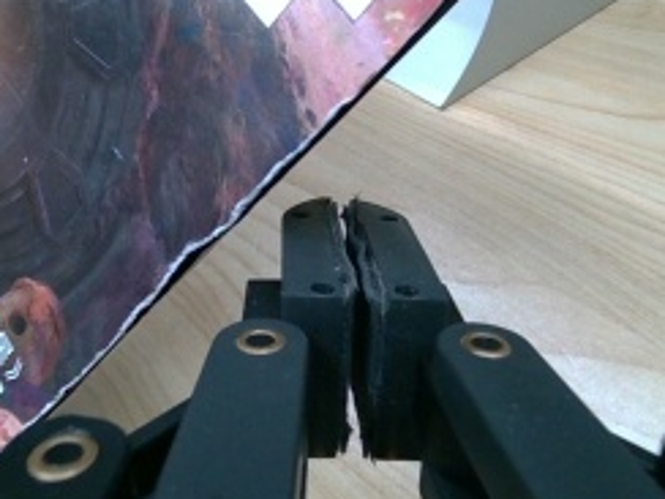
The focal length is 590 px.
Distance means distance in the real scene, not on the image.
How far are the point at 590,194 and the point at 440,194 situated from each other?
5.1 cm

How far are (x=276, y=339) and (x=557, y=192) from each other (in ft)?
0.565

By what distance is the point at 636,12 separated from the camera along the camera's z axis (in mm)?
278

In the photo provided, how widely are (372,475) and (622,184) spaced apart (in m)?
0.133

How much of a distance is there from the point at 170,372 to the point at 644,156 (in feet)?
0.597

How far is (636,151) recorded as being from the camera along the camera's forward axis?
0.221 metres

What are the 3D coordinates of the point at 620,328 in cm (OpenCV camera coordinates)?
(8.3, 2.3, 17.8)

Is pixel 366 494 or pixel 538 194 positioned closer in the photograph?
pixel 366 494

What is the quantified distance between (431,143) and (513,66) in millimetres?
61

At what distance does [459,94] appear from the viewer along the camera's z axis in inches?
10.00

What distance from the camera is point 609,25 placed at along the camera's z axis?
274mm

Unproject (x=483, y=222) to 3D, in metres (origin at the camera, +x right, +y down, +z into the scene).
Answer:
(0.052, -0.010, 0.210)

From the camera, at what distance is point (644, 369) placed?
0.554 feet

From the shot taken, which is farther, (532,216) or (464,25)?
(464,25)

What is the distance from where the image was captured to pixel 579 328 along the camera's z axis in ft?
0.588

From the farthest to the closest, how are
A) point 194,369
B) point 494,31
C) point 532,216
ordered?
point 494,31 → point 532,216 → point 194,369

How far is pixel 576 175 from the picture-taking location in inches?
8.56

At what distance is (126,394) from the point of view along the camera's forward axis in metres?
0.184

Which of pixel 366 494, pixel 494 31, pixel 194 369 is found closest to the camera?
pixel 366 494

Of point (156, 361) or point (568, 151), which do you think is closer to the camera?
point (156, 361)

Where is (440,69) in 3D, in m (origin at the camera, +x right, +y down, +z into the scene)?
(0.048, -0.081, 0.267)

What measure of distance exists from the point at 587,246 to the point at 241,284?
11.5 cm

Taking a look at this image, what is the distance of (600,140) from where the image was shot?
0.748ft
